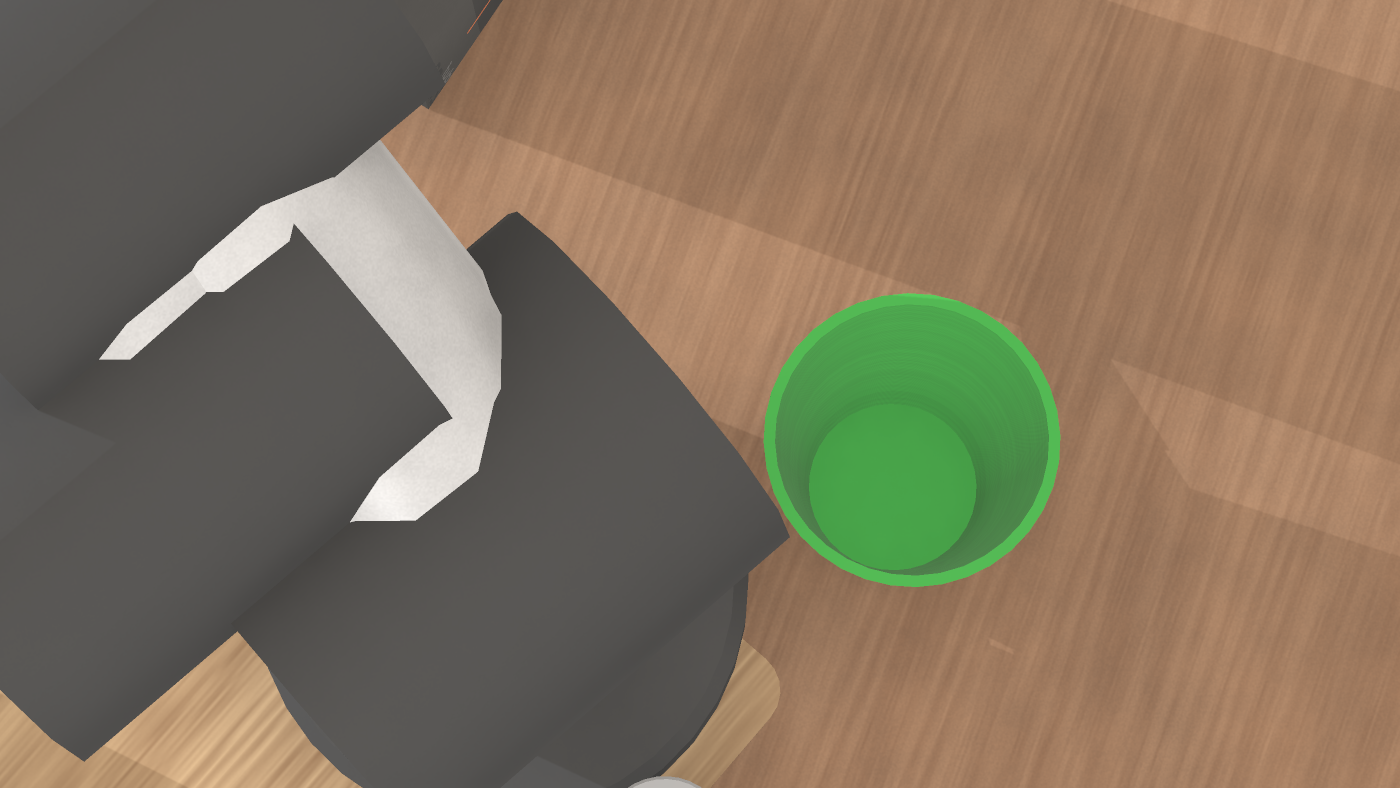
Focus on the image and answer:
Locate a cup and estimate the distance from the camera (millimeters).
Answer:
(912, 440), 1009 millimeters

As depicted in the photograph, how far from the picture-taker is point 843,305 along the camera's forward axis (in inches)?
40.14

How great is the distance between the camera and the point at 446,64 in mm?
1015

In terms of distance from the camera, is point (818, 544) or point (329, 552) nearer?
point (329, 552)

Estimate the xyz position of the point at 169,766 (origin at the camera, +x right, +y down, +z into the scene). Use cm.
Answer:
(-15.2, 10.7, 99.8)

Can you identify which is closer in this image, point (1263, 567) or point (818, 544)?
point (818, 544)

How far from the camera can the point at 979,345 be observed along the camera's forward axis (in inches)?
36.73

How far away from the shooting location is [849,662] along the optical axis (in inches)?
39.49

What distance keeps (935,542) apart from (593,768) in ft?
0.401

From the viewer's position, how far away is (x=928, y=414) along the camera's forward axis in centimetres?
101.0

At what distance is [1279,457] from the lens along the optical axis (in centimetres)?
101.2

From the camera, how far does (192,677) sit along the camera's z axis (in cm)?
100.2

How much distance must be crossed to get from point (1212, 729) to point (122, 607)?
365 millimetres

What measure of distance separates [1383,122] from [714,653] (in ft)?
0.842

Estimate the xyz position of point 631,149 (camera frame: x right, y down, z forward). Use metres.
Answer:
(-0.020, -0.072, 1.027)

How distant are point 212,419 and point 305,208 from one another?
5.0cm

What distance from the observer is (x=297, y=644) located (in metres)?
0.792

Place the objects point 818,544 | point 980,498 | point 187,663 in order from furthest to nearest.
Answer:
point 980,498 > point 818,544 > point 187,663
